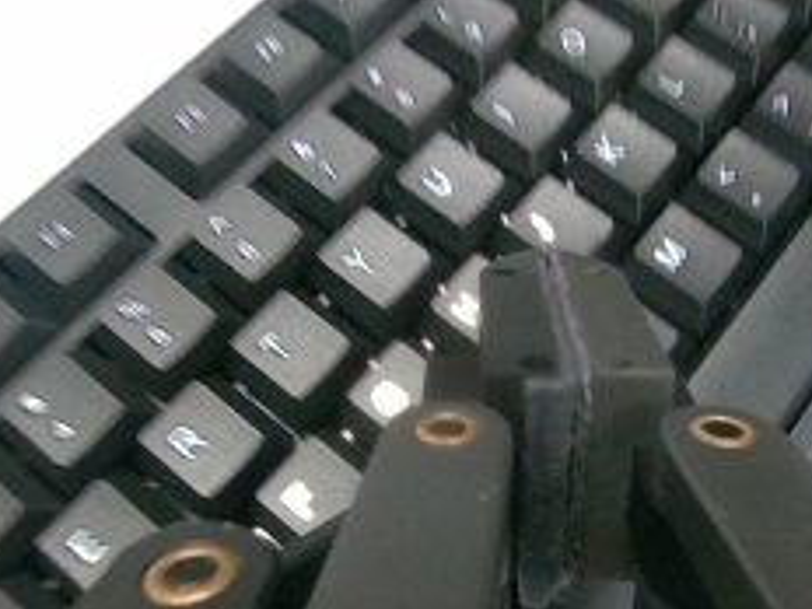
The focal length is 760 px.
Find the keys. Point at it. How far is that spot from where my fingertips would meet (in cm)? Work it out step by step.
Where the fingertips would meet: pixel (523, 355), depth ≈ 10.8 cm
Keys: pixel (327, 264), depth ≈ 11.9 cm
Ahead = object depth - fingertip depth = 11.9 - 10.8 = 1.1 cm
Right of the fingertips ≈ -3.0 cm
Down from the fingertips ≈ -1.5 cm
Straight-line distance = sqrt(ahead^2 + right^2 + down^2) = sqrt(1.1^2 + (-3.0)^2 + (-1.5)^2) = 3.5 cm
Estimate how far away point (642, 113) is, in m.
0.134
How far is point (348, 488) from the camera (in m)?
0.108
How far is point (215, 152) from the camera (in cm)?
12.5
